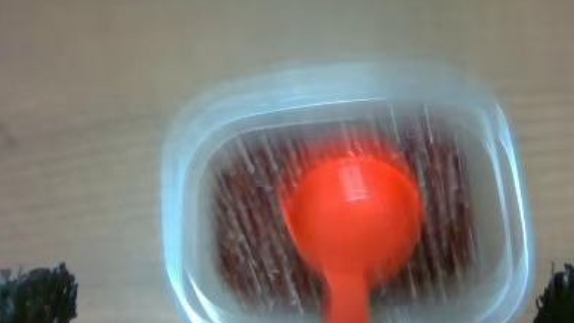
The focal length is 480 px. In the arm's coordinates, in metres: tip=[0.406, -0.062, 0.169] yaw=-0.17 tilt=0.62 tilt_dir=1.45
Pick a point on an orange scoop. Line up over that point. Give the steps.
Orange scoop: pixel (352, 211)
Going straight down, the gripper lands at: (321, 248)
Error right in the image: about 0.014 m
Error up in the image: about 0.017 m
Image right, in the arm's axes = (cos(yaw), sin(yaw)) = (cos(-0.17), sin(-0.17)) = (0.986, -0.169)
Image up, in the arm's axes = (-sin(yaw), cos(yaw)) = (0.169, 0.986)
Move = error right * image right + error up * image up = 0.014 * (0.986, -0.169) + 0.017 * (0.169, 0.986) = (0.017, 0.014) m
Goal = tip + move = (0.406, -0.062) + (0.017, 0.014) = (0.423, -0.048) m
Distance to move = sqrt(0.017^2 + 0.014^2) = 0.022 m
Lined up already (within 0.02 m)? 0.022 >= 0.02, so no
